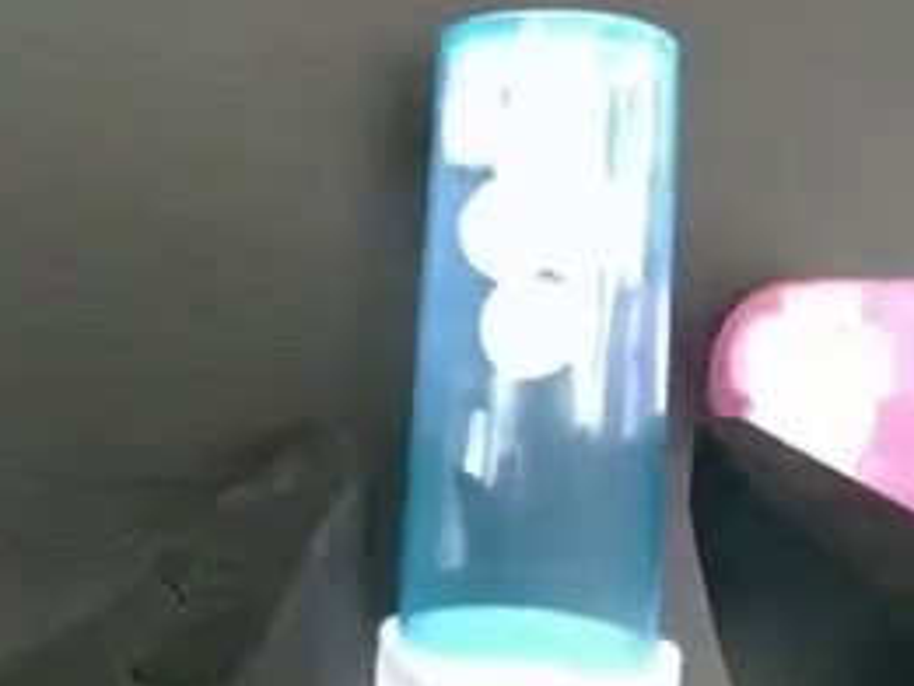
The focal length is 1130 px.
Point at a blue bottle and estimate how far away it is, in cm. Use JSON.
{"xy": [527, 670], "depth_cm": 8.7}
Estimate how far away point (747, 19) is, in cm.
12.9
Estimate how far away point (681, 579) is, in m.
0.123
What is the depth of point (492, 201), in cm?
9.6
